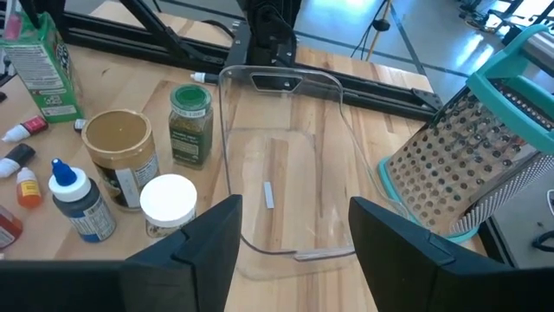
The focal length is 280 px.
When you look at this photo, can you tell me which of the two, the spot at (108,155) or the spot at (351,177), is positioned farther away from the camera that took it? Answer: The spot at (351,177), it's more distant.
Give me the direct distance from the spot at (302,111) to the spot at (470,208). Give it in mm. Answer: Just about 291 mm.
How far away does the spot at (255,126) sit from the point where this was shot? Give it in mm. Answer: Roughly 456 mm from the viewpoint.
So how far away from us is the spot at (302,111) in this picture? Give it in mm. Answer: That's 506 mm.
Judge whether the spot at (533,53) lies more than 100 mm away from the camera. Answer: Yes
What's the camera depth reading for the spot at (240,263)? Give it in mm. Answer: It's roughly 315 mm from the lens.
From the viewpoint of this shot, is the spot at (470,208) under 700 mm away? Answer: Yes
